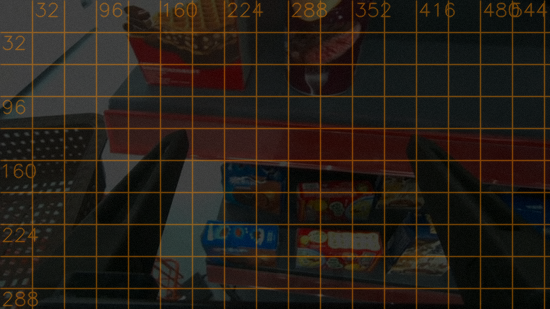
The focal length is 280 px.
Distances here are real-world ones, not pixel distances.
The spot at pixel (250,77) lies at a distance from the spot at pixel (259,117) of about 0.048 m.
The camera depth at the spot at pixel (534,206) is 0.456 m.
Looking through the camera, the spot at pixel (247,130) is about 0.233 m away.
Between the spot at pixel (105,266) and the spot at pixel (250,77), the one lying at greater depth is the spot at pixel (250,77).
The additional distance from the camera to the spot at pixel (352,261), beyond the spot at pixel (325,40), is 0.280 m.
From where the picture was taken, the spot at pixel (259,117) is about 0.234 m away.
